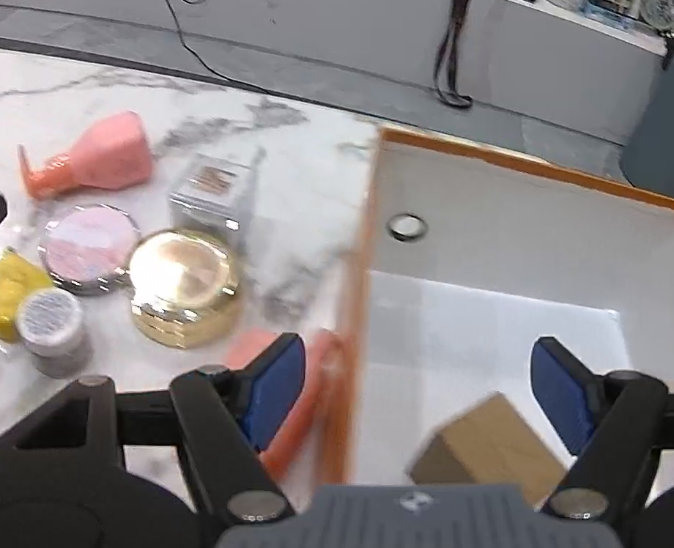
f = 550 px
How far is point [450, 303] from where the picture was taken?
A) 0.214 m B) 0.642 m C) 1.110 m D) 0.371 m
D
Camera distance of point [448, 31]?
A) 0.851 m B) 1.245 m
B
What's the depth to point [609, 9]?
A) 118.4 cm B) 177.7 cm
A
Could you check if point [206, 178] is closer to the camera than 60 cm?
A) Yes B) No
A
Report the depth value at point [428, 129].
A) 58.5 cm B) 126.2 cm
B
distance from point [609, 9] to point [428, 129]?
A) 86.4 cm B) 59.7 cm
B
